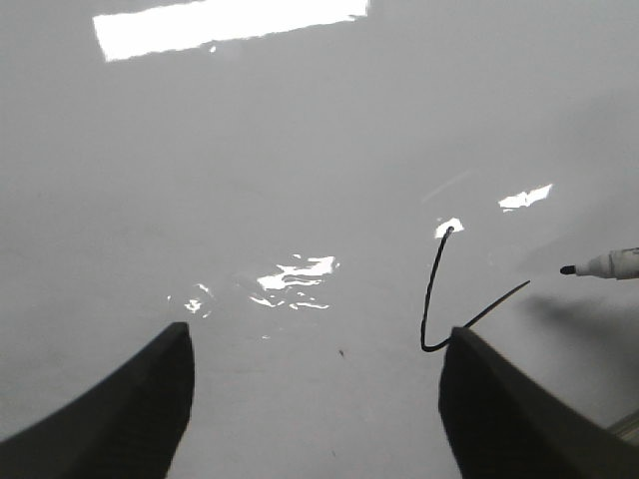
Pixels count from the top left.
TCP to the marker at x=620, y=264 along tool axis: 0.112 m
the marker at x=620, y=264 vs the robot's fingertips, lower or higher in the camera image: higher
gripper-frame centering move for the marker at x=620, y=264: 0.143 m to the right, 0.030 m down
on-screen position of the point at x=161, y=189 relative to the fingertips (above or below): above
